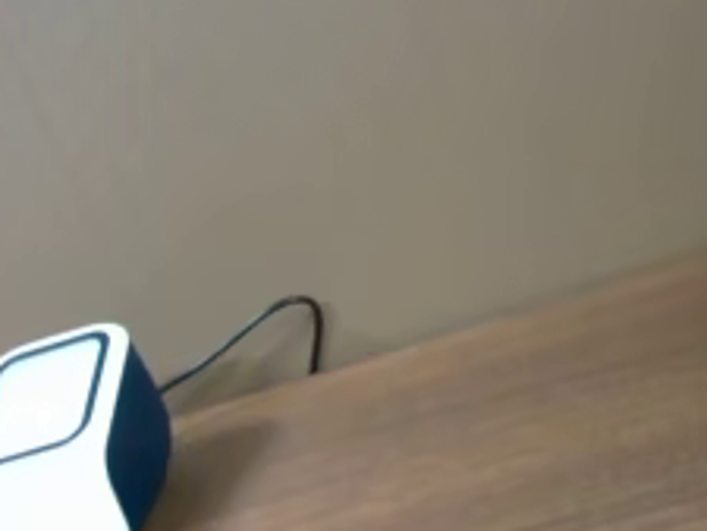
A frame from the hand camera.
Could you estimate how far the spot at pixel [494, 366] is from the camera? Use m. 0.577 metres
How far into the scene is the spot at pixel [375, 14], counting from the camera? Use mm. 582 millimetres
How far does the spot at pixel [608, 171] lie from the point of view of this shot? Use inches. 23.7 inches
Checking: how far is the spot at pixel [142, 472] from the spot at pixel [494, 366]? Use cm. 19.6 centimetres
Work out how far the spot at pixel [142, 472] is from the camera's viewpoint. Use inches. 22.1 inches
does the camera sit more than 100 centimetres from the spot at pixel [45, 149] no
